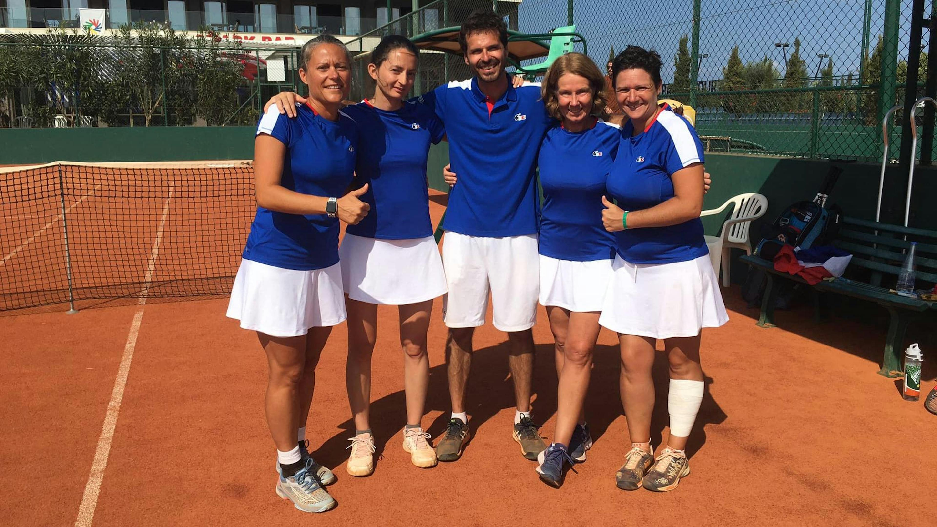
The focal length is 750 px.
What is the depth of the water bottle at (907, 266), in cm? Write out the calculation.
Edges: (911, 242), (908, 296)
Real size ~ 36.9 cm
Size in the image = sqrt((911 - 908)**2 + (296 - 242)**2) = 54 px
Distance from the camera = focal length * real size / size in the image = 750 * 36.9 / 54 = 512.5 cm
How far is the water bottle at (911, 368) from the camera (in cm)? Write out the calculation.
Edges: (914, 343), (910, 401)
Real size ~ 34.9 cm
Size in the image = sqrt((914 - 910)**2 + (401 - 343)**2) = 58 px
Distance from the camera = focal length * real size / size in the image = 750 * 34.9 / 58 = 451.3 cm
